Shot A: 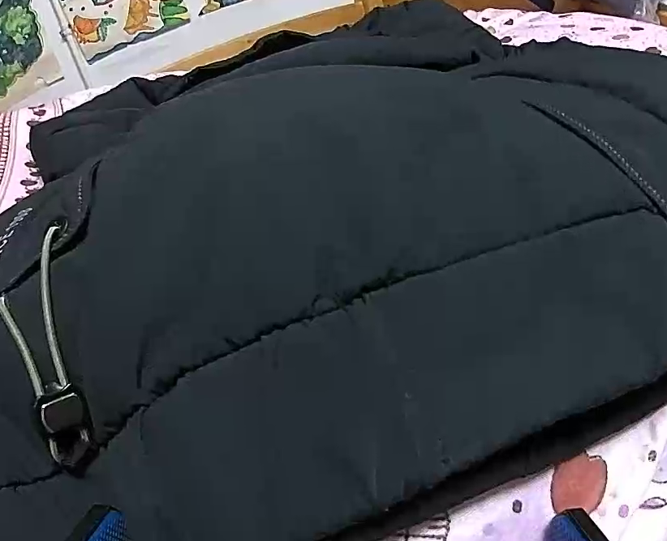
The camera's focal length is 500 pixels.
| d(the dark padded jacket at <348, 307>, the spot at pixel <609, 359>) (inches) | 2.2 |
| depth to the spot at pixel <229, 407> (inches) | 3.6 |
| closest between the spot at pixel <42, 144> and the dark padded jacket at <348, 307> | dark padded jacket at <348, 307> |
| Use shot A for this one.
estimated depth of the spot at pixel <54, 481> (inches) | 3.4 |
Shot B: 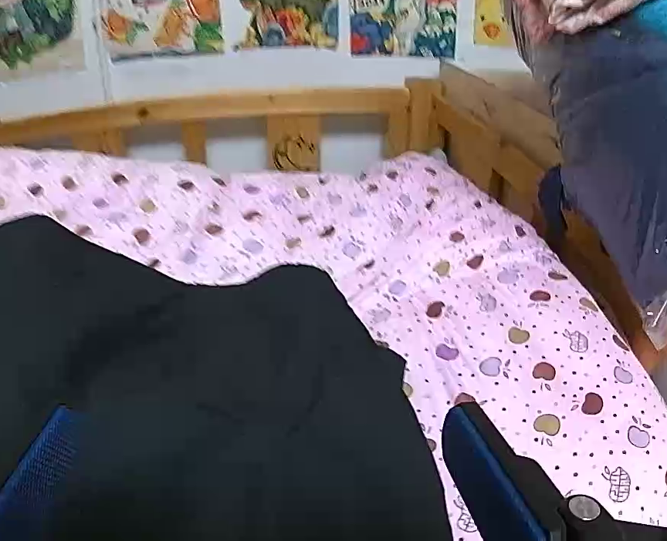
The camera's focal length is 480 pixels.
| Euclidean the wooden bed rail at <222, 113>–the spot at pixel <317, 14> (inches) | 11.9 |
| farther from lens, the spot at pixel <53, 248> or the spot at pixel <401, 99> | spot at pixel <401, 99> |
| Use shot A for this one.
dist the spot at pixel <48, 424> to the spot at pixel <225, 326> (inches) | 1.7 |
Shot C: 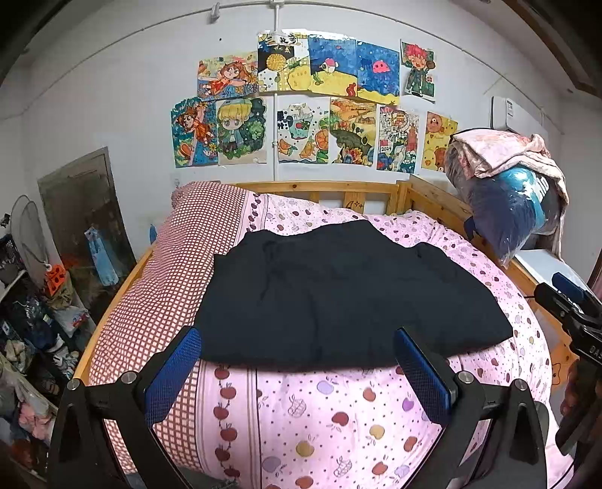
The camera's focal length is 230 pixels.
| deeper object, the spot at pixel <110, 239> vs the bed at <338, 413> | spot at pixel <110, 239> |
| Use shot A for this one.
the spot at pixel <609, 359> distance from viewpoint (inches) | 3.5 |
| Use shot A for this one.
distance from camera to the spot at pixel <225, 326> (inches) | 4.0 |
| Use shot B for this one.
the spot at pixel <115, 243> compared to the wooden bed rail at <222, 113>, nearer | spot at pixel <115, 243> |
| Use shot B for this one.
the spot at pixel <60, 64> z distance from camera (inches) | 34.1 |
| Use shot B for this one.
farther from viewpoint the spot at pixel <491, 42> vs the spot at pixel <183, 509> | spot at pixel <491, 42> |
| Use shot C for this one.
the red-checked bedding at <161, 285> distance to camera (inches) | 14.9 |
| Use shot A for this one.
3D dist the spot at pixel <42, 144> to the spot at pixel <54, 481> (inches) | 15.9 |
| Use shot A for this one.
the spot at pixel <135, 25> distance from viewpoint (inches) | 38.6 |
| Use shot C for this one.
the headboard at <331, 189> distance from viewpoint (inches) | 44.9 |
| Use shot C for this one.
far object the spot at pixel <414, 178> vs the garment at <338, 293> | spot at pixel <414, 178> |
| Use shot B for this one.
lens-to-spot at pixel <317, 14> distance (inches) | 36.1 |
